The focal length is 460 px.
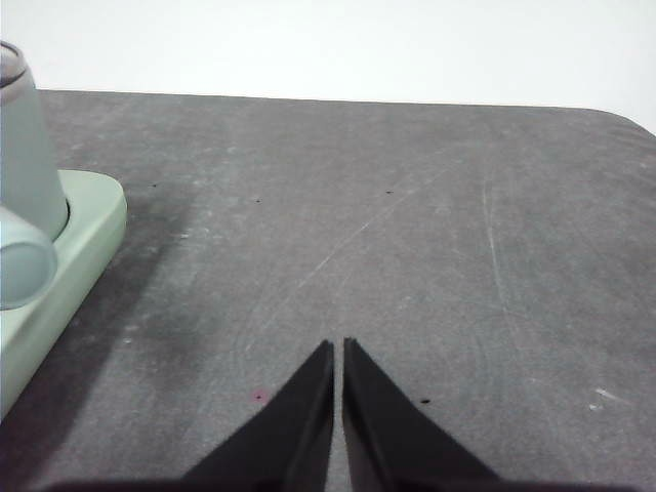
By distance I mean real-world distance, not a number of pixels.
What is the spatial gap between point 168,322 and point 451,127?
1.505 ft

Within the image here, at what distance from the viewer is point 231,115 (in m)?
0.610

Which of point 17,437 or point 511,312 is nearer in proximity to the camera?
point 17,437

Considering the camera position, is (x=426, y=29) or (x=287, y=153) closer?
(x=287, y=153)

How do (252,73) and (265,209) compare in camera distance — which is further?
(252,73)

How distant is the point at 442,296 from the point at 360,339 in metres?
0.074

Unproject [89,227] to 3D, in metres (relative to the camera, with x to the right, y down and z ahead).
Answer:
(-0.148, -0.011, 0.279)

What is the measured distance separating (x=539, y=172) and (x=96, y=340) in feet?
1.471

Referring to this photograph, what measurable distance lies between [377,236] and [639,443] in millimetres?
220

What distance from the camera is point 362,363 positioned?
0.105 meters

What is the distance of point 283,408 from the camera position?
0.282 ft

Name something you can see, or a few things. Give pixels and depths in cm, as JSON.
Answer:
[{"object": "steamer", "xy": [26, 154], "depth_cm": 23.7}, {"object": "grey table", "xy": [410, 226], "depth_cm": 40.1}]

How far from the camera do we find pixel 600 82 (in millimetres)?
671

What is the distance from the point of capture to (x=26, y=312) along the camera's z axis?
0.215 m

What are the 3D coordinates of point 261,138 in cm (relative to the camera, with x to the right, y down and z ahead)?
(-8.8, -12.6, 55.0)

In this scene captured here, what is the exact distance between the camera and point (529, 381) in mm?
265

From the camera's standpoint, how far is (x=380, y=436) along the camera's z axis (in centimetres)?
7.7

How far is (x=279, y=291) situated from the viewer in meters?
0.321
